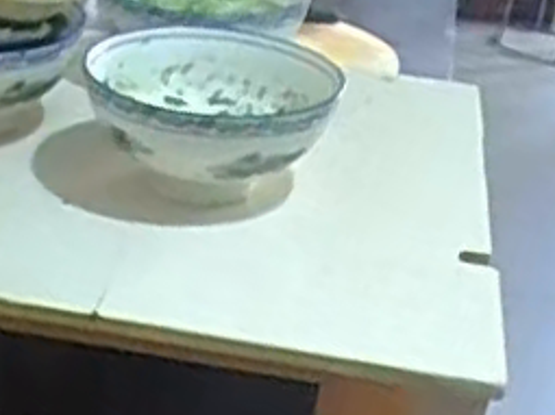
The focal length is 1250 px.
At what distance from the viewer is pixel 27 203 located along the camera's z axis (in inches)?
36.70

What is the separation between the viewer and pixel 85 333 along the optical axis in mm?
820

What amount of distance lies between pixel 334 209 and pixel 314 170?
0.05 meters

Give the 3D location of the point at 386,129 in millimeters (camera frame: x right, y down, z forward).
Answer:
(92, -67, 1094)

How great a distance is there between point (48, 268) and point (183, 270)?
0.307 ft

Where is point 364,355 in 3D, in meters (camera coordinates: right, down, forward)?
(0.055, 0.095, 0.814)

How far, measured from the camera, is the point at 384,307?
87.2 cm

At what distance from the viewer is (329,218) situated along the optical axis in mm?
937

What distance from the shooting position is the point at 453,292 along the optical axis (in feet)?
2.98

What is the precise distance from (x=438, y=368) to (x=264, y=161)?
7.79 inches

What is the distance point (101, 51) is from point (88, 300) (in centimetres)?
25.0

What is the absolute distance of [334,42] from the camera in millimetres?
1890

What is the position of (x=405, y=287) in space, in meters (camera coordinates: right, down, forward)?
(0.090, 0.057, 0.899)

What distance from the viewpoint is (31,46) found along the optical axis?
0.94 m

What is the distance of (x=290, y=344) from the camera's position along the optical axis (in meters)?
0.81

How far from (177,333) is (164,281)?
0.06m

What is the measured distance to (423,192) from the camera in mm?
1009
